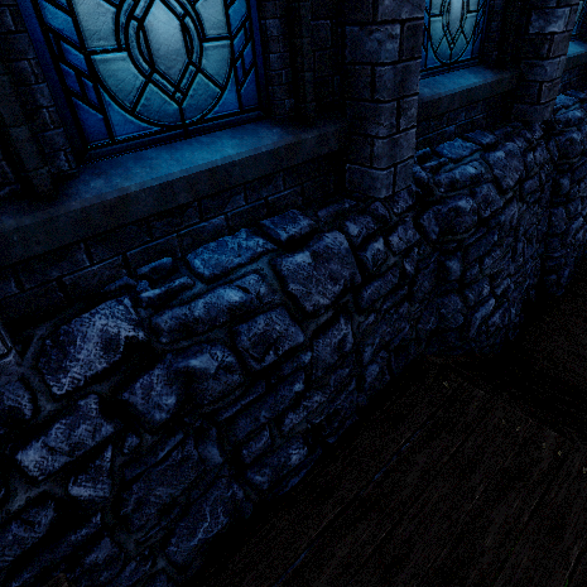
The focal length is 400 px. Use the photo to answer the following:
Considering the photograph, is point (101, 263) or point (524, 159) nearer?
point (101, 263)

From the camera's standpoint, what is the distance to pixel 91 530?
218 centimetres

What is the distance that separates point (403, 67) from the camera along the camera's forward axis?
274cm

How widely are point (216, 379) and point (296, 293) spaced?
0.78 m

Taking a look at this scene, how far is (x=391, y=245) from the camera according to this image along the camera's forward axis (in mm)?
3450

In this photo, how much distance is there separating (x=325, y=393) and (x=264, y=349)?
0.83 meters

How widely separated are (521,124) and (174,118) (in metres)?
4.70

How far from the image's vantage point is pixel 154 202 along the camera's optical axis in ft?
7.35

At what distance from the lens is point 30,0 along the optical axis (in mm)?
1742

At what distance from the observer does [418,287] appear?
387 cm

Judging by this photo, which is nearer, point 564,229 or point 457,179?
point 457,179

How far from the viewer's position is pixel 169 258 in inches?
103

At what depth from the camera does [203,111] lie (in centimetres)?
245

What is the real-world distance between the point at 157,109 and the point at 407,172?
1989mm

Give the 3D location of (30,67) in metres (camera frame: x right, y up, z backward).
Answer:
(-1.17, 1.01, -1.78)

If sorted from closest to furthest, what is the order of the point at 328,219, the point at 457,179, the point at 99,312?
the point at 99,312 → the point at 328,219 → the point at 457,179

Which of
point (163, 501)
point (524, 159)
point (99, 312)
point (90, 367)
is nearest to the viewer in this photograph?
point (90, 367)

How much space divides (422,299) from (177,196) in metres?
2.74

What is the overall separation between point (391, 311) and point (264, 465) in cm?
167

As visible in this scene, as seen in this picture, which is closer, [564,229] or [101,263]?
[101,263]

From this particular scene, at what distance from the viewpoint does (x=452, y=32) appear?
3.74 metres

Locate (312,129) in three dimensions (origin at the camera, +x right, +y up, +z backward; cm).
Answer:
(14, 117, -280)

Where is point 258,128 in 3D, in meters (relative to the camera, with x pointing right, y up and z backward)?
(-0.24, 1.13, -2.68)
